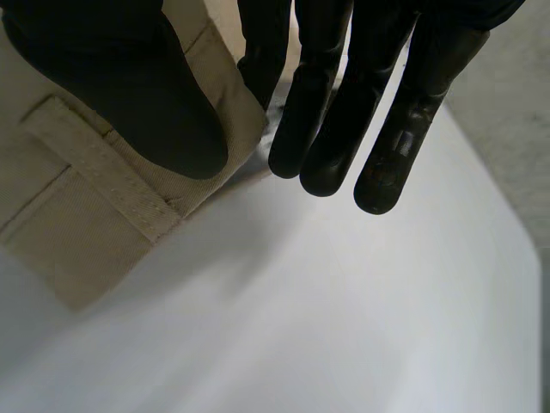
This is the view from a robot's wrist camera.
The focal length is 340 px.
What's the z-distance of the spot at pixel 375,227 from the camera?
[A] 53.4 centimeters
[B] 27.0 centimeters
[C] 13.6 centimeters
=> [B]
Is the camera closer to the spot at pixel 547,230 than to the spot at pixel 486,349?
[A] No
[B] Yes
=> [A]
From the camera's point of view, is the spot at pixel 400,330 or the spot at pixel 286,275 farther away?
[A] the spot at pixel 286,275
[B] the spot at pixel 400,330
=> [B]
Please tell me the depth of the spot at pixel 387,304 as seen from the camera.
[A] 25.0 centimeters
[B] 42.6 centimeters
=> [A]
